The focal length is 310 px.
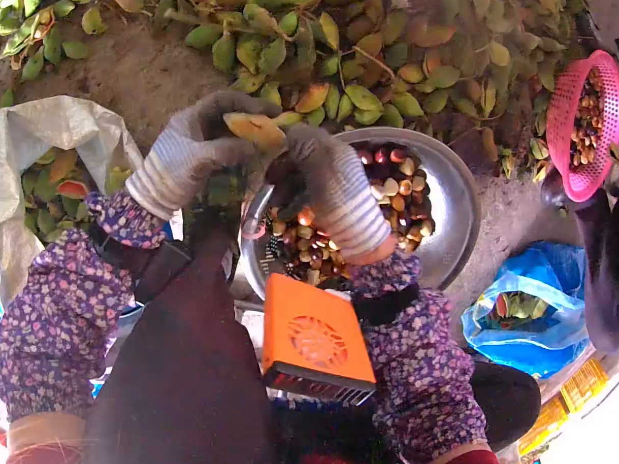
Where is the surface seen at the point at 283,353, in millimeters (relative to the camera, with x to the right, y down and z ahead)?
(-16, 81, 199)

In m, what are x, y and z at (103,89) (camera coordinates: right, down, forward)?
(-0.289, -0.211, 0.345)

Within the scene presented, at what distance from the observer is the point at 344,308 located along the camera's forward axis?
28.0 centimetres

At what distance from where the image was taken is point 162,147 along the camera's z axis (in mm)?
234

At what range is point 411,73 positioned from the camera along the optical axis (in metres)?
0.391

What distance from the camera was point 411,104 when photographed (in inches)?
16.65

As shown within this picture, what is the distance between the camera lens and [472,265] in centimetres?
66.0

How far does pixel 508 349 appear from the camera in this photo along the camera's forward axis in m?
0.647

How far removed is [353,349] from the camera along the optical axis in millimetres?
237

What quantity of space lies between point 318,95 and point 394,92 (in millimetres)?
115

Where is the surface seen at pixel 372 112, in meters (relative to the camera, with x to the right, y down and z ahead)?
(0.093, -0.165, 0.412)

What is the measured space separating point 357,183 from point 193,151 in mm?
138

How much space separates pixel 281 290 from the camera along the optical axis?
0.844 ft

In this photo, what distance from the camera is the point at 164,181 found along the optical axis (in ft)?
0.767
